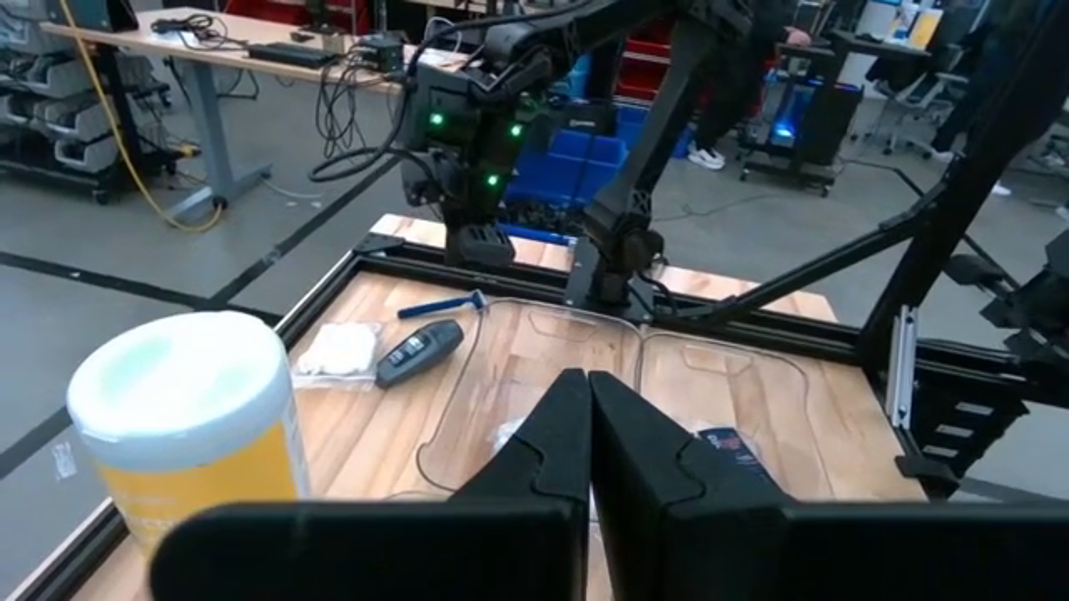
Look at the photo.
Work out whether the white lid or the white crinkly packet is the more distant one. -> white crinkly packet
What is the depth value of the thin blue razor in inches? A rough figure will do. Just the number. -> 28
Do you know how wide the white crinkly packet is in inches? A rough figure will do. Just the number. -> 3
